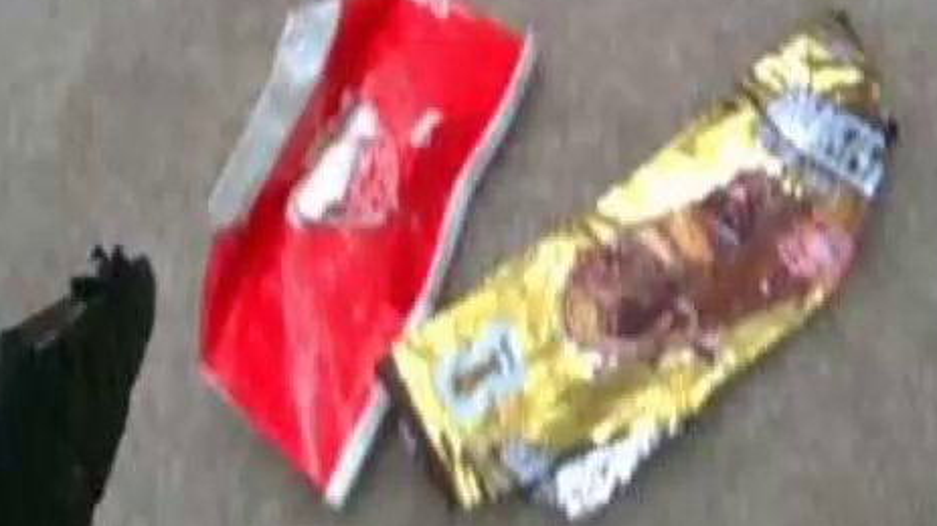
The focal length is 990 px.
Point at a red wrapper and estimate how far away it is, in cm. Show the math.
Location: (377, 124)
Edge pixels: (222, 176), (444, 272)
Span in the image = sqrt((444 - 222)^2 + (272 - 176)^2) = 242 px
Real span ≈ 8.6 cm
Distance = focal length * real span / span in the image = 990 * 8.6 / 242 = 35.2 cm
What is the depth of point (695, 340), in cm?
33.5
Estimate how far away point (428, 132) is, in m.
0.380
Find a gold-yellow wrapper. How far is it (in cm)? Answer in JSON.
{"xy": [547, 381], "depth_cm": 33.8}
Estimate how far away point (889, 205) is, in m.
0.346
